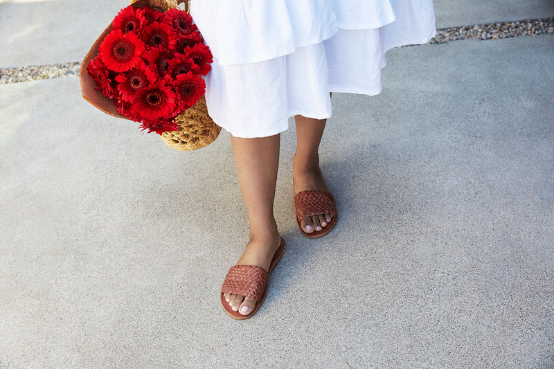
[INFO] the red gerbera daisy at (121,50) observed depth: 1.21 m.
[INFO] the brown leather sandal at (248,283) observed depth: 1.49 m.
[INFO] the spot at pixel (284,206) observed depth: 1.74 m.
